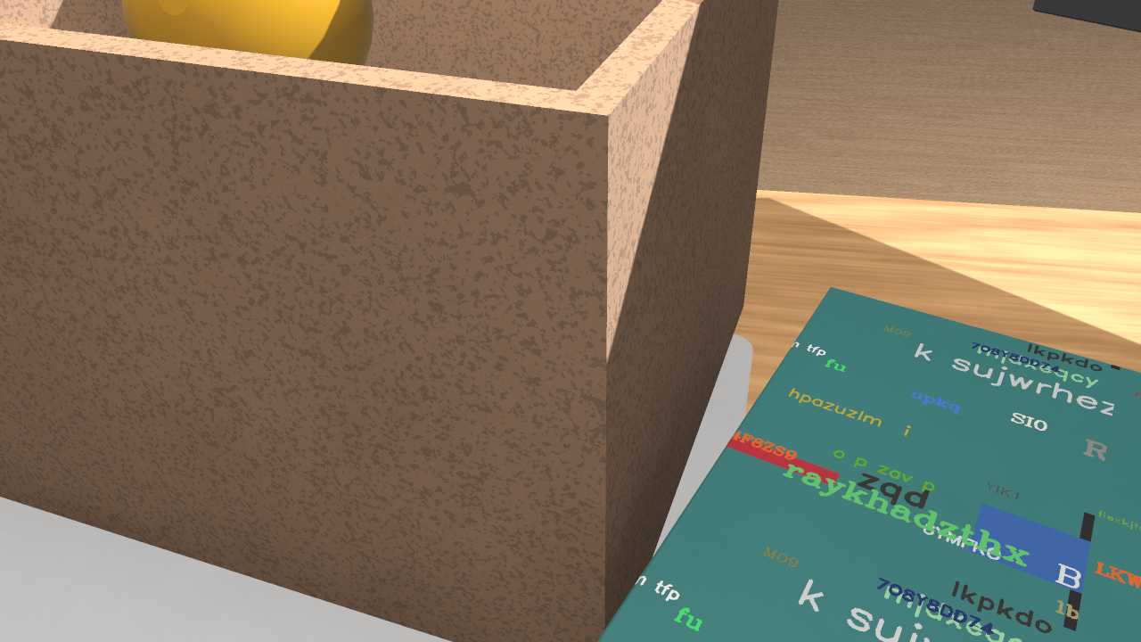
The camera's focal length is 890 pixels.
distant one of the surface at (x=892, y=31), the surface at (x=832, y=307): the surface at (x=892, y=31)
camera depth of the surface at (x=448, y=8): 362 millimeters
the surface at (x=581, y=382) distance from viewpoint: 188 millimeters
distance from camera to the surface at (x=392, y=65): 386 millimeters
the surface at (x=672, y=154) observed depth: 205 millimeters
the surface at (x=763, y=448) depth value: 253 millimeters
the surface at (x=832, y=307) → the surface at (x=763, y=448) length: 78 millimeters
